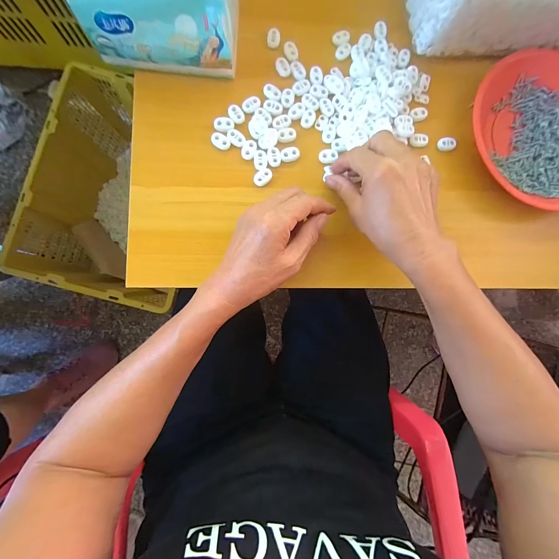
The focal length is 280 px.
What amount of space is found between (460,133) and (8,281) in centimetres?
104.8

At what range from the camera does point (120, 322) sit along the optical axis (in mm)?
789

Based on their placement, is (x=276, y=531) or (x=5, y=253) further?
(x=5, y=253)

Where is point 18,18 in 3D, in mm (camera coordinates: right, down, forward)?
(-633, -632, 668)

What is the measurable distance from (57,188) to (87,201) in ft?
0.224

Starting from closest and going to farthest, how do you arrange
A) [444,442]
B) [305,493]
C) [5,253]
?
[305,493] < [444,442] < [5,253]

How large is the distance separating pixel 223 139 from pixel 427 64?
0.318 metres

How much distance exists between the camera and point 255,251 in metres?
0.249

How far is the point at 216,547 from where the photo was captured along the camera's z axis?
189mm

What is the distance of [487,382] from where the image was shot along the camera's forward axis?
0.837ft

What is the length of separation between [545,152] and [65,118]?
839mm

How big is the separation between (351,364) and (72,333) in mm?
761

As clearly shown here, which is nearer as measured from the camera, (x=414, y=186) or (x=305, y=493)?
(x=414, y=186)

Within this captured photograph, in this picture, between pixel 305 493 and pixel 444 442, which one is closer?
pixel 305 493

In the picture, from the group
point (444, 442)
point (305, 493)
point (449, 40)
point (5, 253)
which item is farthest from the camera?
point (5, 253)

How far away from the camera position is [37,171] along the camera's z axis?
0.564 metres

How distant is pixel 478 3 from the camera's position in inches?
10.48

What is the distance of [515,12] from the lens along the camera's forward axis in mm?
280

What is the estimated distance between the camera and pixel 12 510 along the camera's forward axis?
0.211 m

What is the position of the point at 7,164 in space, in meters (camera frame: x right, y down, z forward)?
(-0.769, -0.324, 0.779)

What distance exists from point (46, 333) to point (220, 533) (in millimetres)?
821

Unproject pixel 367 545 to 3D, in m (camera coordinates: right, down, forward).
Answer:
(0.065, 0.196, 0.203)

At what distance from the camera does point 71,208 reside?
2.093ft
